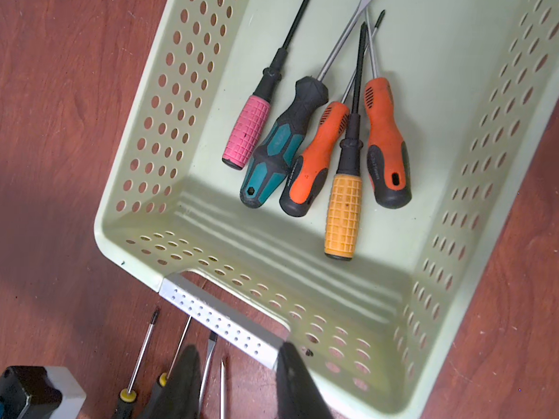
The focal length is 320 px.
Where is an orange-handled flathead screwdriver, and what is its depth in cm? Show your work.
Pixel: (387, 148)
Edge pixels: (372, 39), (393, 208)
Apparent size = √((393 - 372)² + (208 - 39)²) = 170 px
Actual size ≈ 11.9 cm
Depth = focal length · actual size / apparent size = 320 · 11.9 / 170 = 22.4 cm
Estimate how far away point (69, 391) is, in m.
0.21
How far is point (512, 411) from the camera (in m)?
0.20
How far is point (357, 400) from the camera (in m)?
0.15
